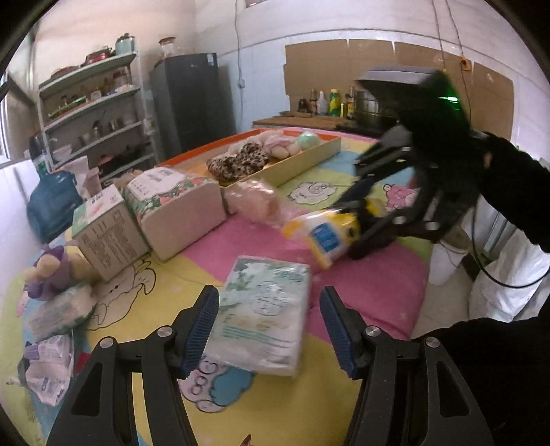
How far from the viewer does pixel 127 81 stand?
130.3 cm

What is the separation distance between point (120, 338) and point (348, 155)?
45.2 centimetres

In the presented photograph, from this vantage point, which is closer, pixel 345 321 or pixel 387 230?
pixel 345 321

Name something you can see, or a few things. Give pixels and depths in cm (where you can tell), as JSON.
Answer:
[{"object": "floral box", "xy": [175, 209], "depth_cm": 17.6}, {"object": "purple plush", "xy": [48, 274]}, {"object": "smaller green box", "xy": [107, 233], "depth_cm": 15.5}, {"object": "green tissue pack", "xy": [265, 309], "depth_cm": 12.1}]

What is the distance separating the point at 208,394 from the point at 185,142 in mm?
2030

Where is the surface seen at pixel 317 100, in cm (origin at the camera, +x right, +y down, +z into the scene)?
(35.5, -103.0, 136.0)

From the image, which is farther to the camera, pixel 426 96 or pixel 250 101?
pixel 250 101

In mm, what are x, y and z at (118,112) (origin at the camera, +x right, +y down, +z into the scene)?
(-1521, -1219, 1426)

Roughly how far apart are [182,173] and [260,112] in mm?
1978

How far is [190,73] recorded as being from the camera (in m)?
1.407

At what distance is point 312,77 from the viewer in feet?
4.248

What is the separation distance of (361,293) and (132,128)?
93.75 inches

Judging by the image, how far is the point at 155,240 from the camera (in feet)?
0.565

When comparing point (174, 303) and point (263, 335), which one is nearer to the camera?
point (263, 335)

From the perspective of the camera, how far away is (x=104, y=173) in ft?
4.605

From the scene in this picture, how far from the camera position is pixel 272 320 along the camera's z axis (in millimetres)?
115

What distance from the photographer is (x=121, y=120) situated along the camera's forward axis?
146.4 cm

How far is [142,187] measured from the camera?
202 millimetres
